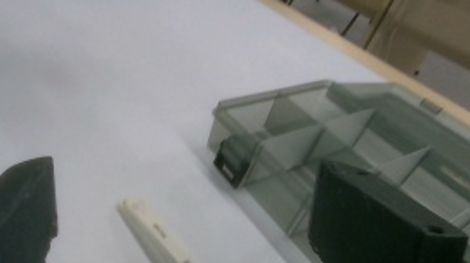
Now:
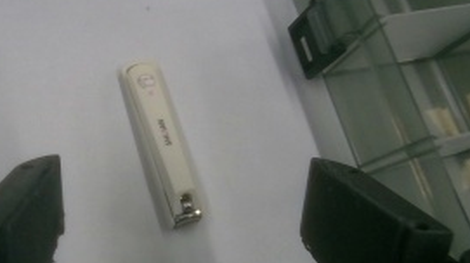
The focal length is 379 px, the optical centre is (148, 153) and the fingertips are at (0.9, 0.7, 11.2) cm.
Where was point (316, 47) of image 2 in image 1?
[233, 168]
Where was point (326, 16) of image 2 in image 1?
[232, 149]
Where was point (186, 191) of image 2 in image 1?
[186, 260]
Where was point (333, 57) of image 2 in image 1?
[245, 171]
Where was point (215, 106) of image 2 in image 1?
[185, 215]
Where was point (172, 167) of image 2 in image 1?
[171, 248]
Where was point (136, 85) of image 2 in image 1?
[132, 209]
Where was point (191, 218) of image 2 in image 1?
out of view
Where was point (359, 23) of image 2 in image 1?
[250, 148]
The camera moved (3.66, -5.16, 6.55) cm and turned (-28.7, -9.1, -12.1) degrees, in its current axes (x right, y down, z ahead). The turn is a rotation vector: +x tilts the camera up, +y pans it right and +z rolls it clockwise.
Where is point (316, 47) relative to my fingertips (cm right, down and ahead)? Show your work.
Match in image 1: (233, 168)
Lens distortion: small
Corrected for the turn = (233, 168) rotated by (28.7, 9.1, 12.1) degrees = (329, -10)
Disparity in y = -10 - 47 = -57 px
Pixels from centre = -10 - 153 = -163 px
Depth = (focal length × move down - pixels from centre × move ahead) / disparity = (379 × (-5.16) - (-163) × 6.55) / (-57) = (-1955.64 - (-1067.65)) / (-57) = -887.99 / (-57) = 15.6 cm
Right of the camera = (x - centre x) × depth / focal length = (316 - 148) × 15.6 / 379 = 6.9 cm
Down from the camera = (y - centre y) × depth / focal length = (47 - 153) × 15.6 / 379 = -4.4 cm
Offset = (right, down, depth) - fingertips = (6.9, -4.4, 15.6) - (0.9, 0.7, 11.2) = (6.0, -5.1, 4.4) cm
Between the fingers? no
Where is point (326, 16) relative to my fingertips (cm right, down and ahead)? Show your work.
Match in image 1: (232, 149)
Lens distortion: small
Corrected for the turn = (232, 149) rotated by (28.7, 9.1, 12.1) degrees = (337, -34)
Disparity in y = -34 - 16 = -50 px
Pixels from centre = -34 - 153 = -187 px
Depth = (focal length × move down - pixels from centre × move ahead) / disparity = (379 × (-5.16) - (-187) × 6.55) / (-50) = (-1955.64 - (-1224.85)) / (-50) = -730.79 / (-50) = 14.6 cm
Right of the camera = (x - centre x) × depth / focal length = (326 - 148) × 14.6 / 379 = 6.9 cm
Down from the camera = (y - centre y) × depth / focal length = (16 - 153) × 14.6 / 379 = -5.3 cm
Offset = (right, down, depth) - fingertips = (6.9, -5.3, 14.6) - (0.9, 0.7, 11.2) = (6.0, -6.0, 3.4) cm
Between the fingers? no
